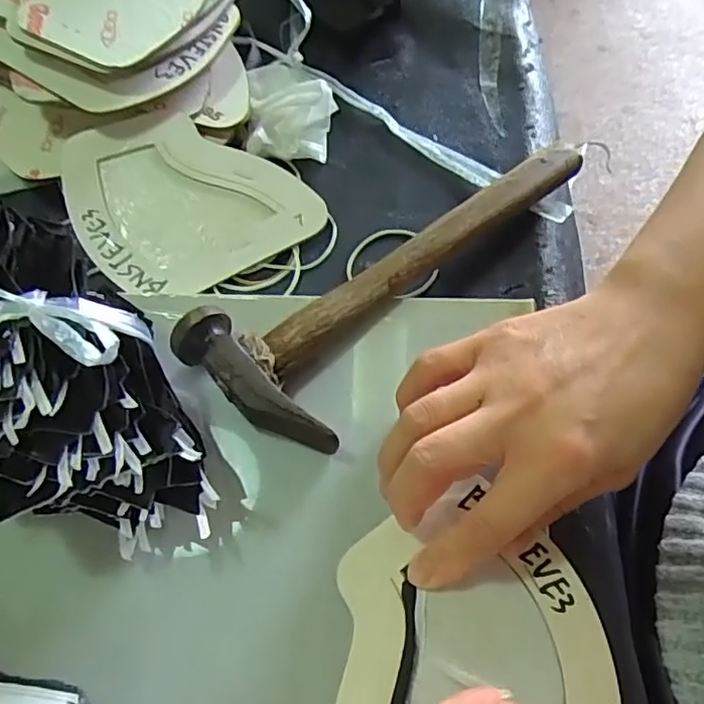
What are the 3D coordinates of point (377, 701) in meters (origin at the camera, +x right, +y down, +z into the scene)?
(0.009, 0.132, 0.213)

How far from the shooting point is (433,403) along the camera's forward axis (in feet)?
0.743

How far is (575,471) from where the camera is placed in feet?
0.667

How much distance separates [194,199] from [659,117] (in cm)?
141.9

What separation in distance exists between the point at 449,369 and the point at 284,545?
0.103 metres

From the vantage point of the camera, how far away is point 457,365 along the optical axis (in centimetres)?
24.4

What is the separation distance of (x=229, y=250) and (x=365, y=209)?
8.5cm

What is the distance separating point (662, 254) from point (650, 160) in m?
1.301

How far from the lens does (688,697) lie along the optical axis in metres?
0.276

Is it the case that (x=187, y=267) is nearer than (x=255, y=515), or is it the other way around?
(x=255, y=515)

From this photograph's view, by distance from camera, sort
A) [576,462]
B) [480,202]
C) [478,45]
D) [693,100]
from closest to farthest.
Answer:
[576,462]
[480,202]
[478,45]
[693,100]

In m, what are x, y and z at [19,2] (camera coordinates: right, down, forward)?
(-0.191, -0.201, 0.373)

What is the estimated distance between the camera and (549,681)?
21.4 centimetres

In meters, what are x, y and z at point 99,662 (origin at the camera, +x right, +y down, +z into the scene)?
(-0.101, 0.124, 0.235)

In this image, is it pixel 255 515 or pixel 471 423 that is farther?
pixel 255 515

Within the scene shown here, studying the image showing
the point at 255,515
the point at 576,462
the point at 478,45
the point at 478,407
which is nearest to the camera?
the point at 576,462

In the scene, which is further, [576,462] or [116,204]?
[116,204]

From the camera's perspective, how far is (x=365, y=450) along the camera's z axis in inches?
10.56

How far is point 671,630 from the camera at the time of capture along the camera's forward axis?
0.292 metres

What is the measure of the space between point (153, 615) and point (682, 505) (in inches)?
11.11

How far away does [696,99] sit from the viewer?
1.423 metres

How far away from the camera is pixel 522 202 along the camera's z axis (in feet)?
1.073

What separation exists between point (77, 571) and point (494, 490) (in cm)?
18.0
